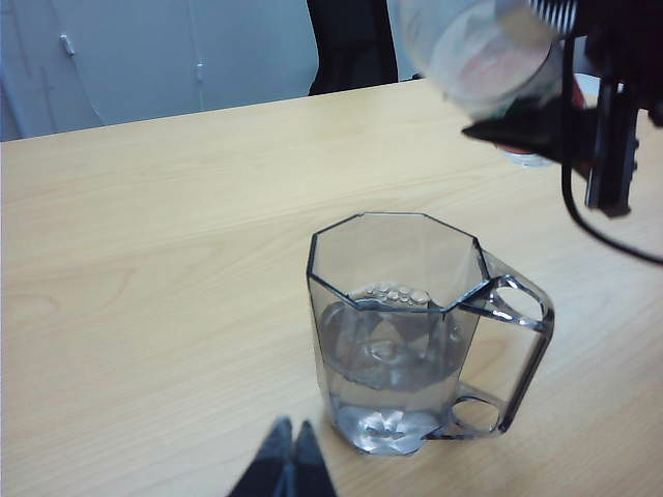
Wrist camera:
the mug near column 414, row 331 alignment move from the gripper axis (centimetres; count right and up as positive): (3.8, -3.9)
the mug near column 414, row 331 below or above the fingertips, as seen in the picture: above
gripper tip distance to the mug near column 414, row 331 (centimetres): 9.9
